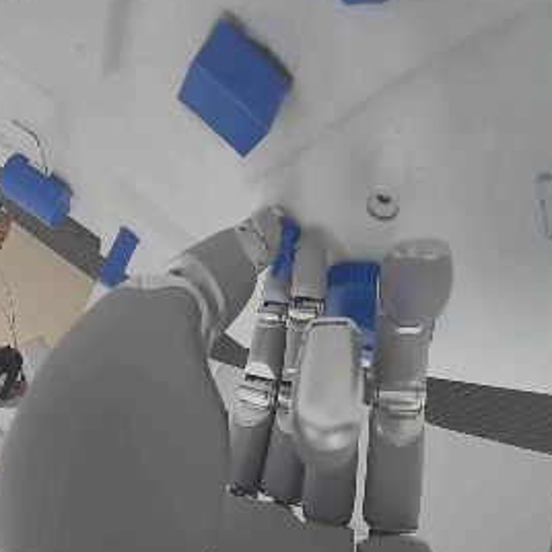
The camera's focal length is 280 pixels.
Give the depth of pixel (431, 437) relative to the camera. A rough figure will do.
0.75 m
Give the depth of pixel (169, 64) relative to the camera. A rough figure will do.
0.07 m
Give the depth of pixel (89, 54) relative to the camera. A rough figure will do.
0.08 m
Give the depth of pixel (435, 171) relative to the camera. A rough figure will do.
0.08 m
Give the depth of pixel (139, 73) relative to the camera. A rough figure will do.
0.09 m
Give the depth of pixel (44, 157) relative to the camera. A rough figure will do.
0.12 m
